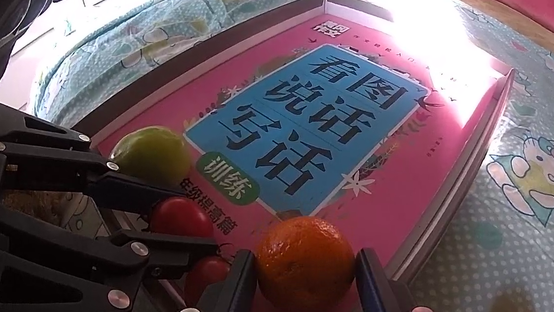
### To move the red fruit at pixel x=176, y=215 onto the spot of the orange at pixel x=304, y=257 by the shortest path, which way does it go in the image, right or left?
right

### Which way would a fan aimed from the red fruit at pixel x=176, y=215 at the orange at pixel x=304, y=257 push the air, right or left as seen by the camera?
right

